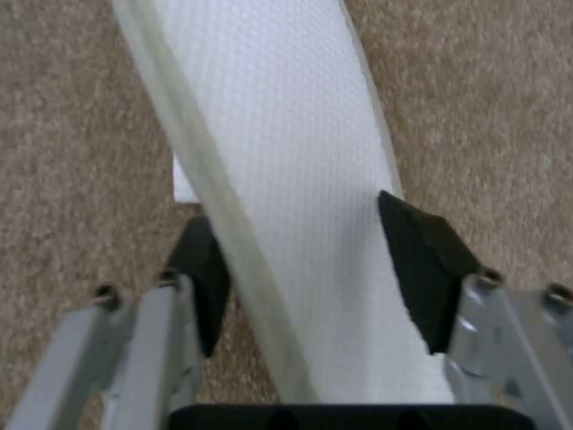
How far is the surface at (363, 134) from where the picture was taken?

4.9 inches

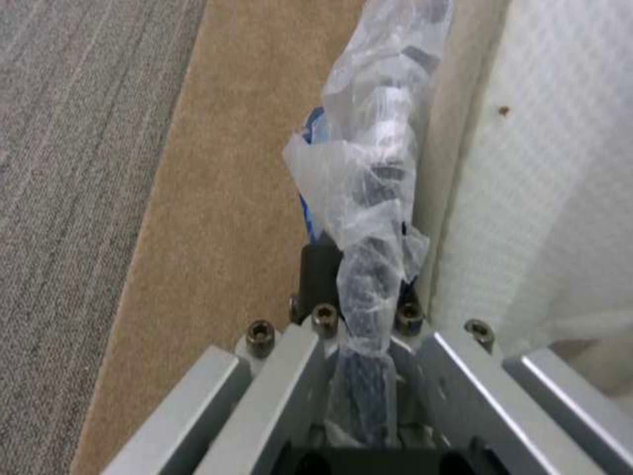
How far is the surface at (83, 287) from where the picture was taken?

16.4 inches

